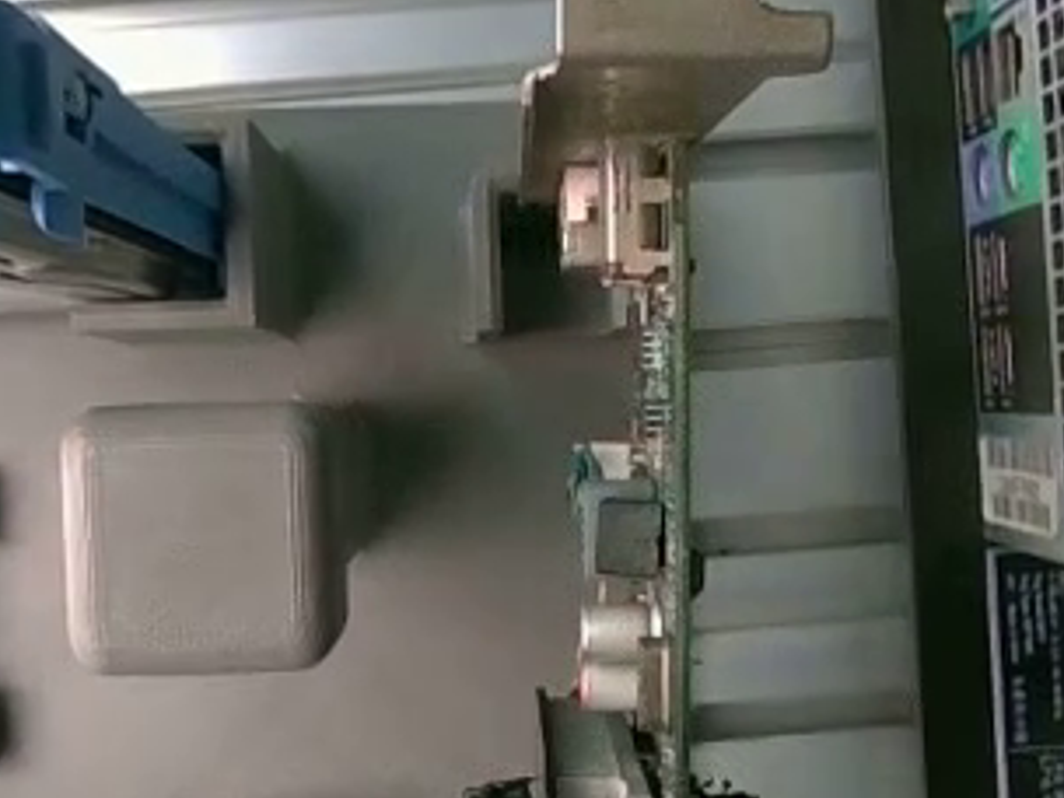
**Question:** Across, is the grey block at x=204, y=512 bigger than 1.4cm? Reply YES or NO.
**Answer:** YES.

**Question:** How far is the grey block at x=204, y=512 from where the picture was taken?
**Answer:** Approx. 14.6cm.

